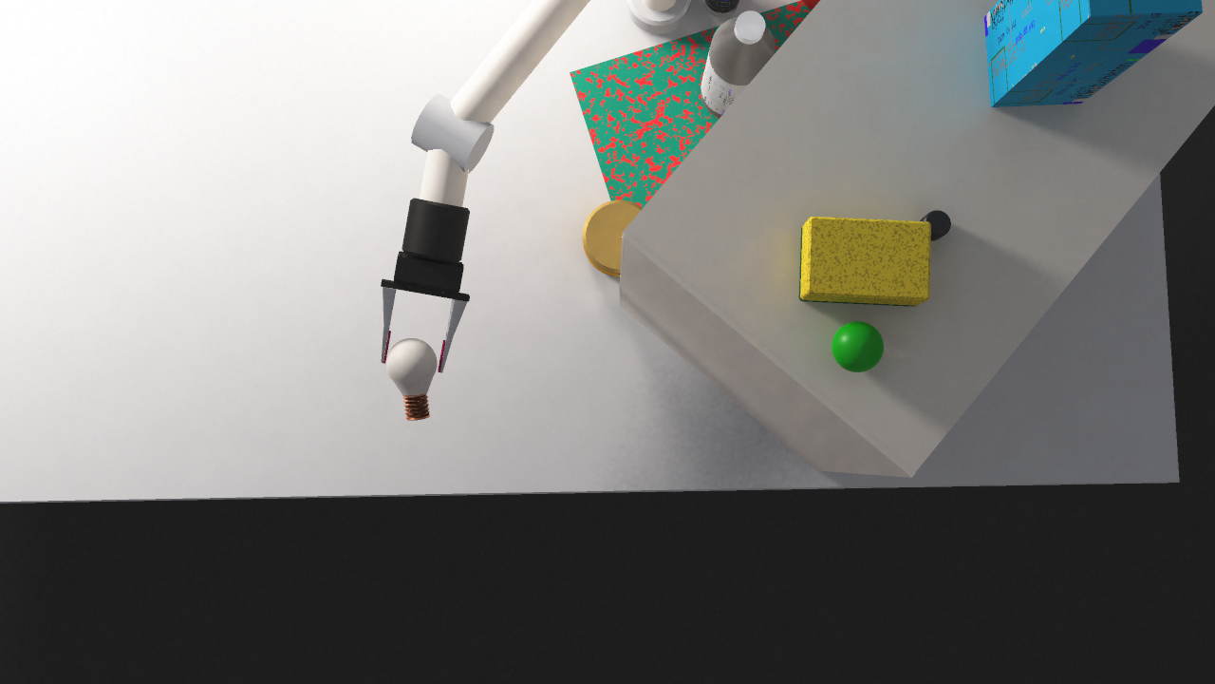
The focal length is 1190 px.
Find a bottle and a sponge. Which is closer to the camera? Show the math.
Bottle: pixel (735, 60), depth ≈ 123.3 cm
Sponge: pixel (865, 261), depth ≈ 91.2 cm
Comparison: 91.2 < 123.3
Closer: sponge
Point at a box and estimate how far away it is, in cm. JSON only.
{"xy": [1073, 45], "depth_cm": 81.8}
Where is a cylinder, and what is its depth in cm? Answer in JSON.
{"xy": [938, 223], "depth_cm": 93.4}
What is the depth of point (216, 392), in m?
1.378
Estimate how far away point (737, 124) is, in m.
0.963
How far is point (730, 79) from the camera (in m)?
1.262
